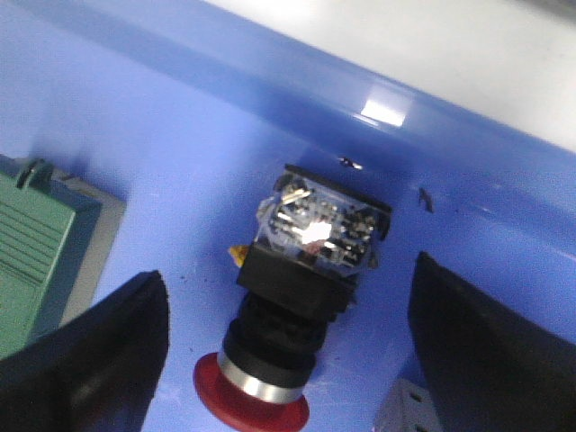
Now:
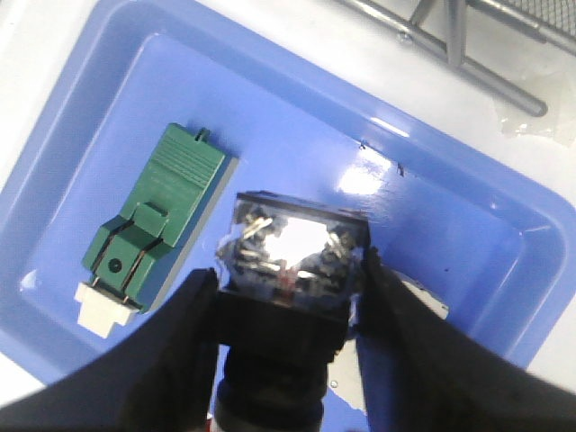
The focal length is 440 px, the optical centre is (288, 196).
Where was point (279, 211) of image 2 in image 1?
moved
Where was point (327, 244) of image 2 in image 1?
moved
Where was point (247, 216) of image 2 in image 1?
moved
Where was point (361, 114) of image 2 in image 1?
[334, 105]
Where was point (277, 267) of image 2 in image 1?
moved
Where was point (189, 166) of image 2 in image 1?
[12, 240]
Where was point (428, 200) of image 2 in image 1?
[486, 256]
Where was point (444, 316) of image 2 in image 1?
out of view
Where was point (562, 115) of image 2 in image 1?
out of view
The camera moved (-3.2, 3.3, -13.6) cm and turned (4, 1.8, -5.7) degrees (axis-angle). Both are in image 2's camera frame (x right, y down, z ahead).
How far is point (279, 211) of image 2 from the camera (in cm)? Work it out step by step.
Match in image 1: it moved, so can't triangulate
Depth ≈ 11.3 cm
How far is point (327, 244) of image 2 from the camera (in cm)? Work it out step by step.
Match in image 1: it moved, so can't triangulate
Depth ≈ 11.1 cm
